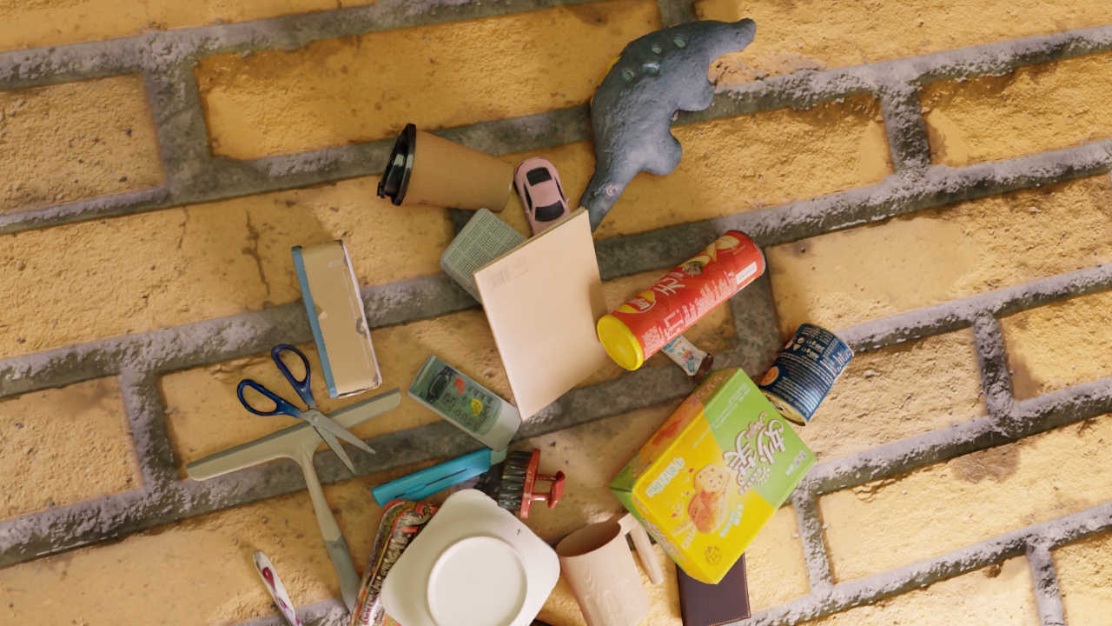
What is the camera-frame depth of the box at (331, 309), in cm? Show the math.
Edge pixels: (318, 245), (357, 394)
Physical size across the line of sight ≈ 17.0 cm
Apparent size = √((357 − 318)² + (394 − 245)²) = 154 px
Focal length ≈ 800 px
Depth = focal length × physical size ÷ apparent size = 800 × 17.0 ÷ 154 = 88.3 cm
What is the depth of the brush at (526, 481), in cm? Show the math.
Edge pixels: (500, 482), (565, 481)
Physical size across the line of sight ≈ 7.3 cm
Apparent size = √((565 − 500)² + (482 − 481)²) = 65 px
Depth = focal length × physical size ÷ apparent size = 800 × 7.3 ÷ 65 = 89.8 cm
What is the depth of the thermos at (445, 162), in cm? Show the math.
Edge pixels: (388, 158), (506, 205)
Physical size across the line of sight ≈ 14.4 cm
Apparent size = √((506 − 388)² + (205 − 158)²) = 127 px
Depth = focal length × physical size ÷ apparent size = 800 × 14.4 ÷ 127 = 90.7 cm
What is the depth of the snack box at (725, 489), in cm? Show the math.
Edge pixels: (774, 407), (653, 539)
Physical size across the line of sight ≈ 21.6 cm
Apparent size = √((774 − 653)² + (539 − 407)²) = 179 px
Depth = focal length × physical size ÷ apparent size = 800 × 21.6 ÷ 179 = 96.5 cm
